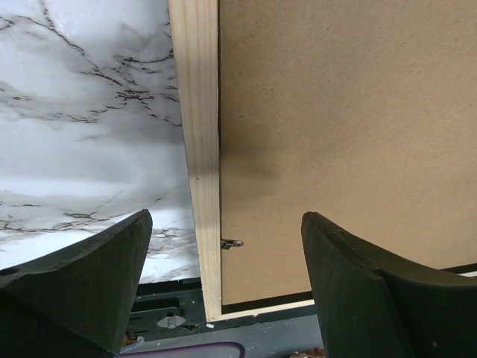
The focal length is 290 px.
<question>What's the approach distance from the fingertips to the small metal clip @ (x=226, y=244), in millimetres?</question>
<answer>23 mm.</answer>
